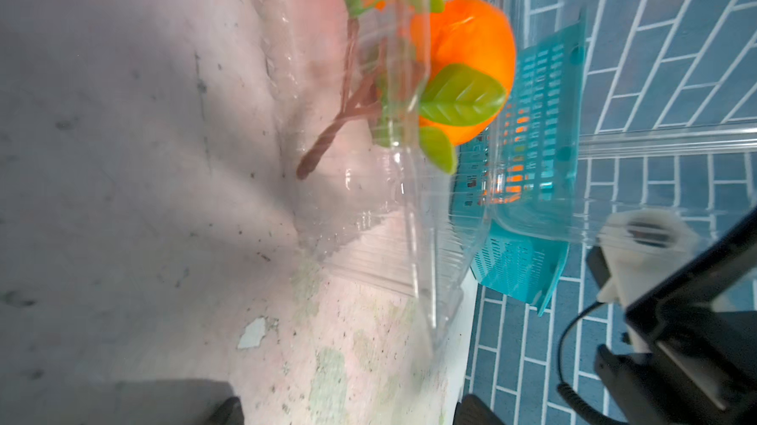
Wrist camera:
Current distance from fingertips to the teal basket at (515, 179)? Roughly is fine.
26 centimeters
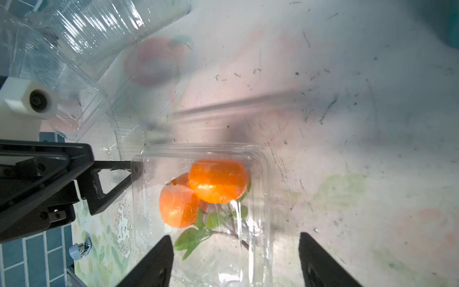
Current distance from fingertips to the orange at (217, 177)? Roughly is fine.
7 centimeters
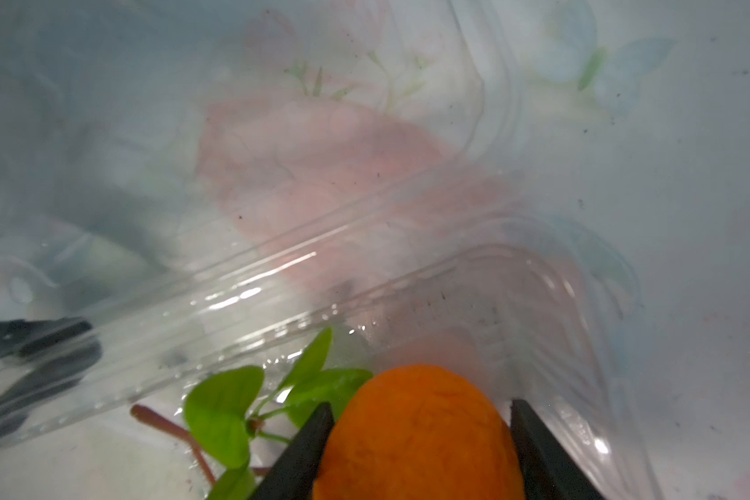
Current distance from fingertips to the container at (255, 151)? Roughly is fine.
11 centimeters
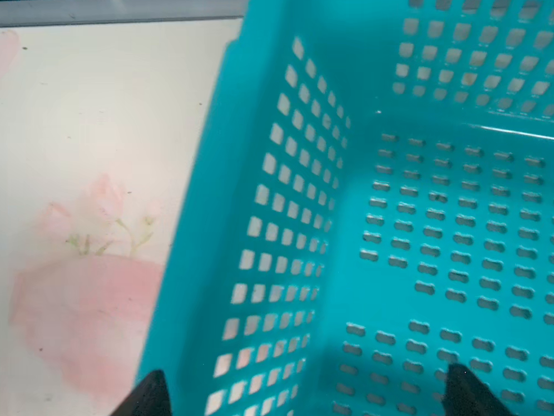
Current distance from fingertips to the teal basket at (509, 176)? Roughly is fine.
16 centimeters
